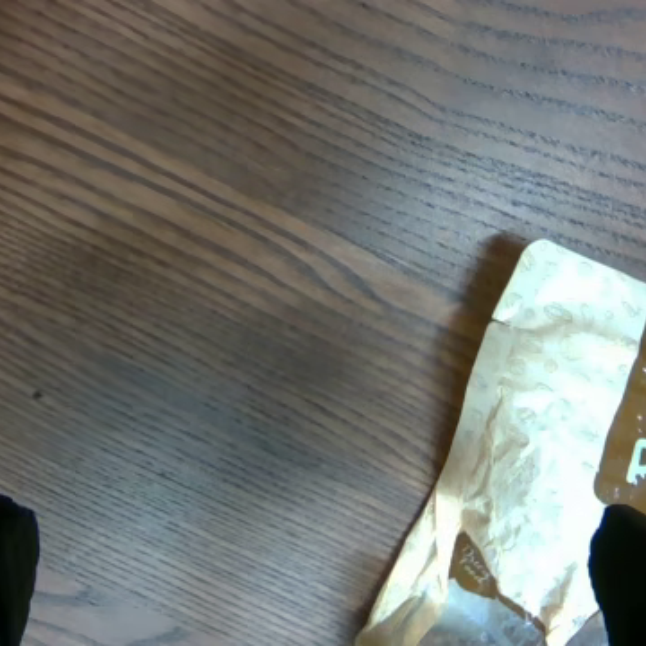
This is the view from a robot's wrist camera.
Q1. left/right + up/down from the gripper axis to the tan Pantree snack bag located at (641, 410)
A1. Aligning the claw with the tan Pantree snack bag located at (641, 410) in the gripper's own frame takes 10 cm to the right and 3 cm down.

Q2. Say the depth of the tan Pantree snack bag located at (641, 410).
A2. Along the camera's viewing axis, the tan Pantree snack bag located at (641, 410) is 17 cm out.

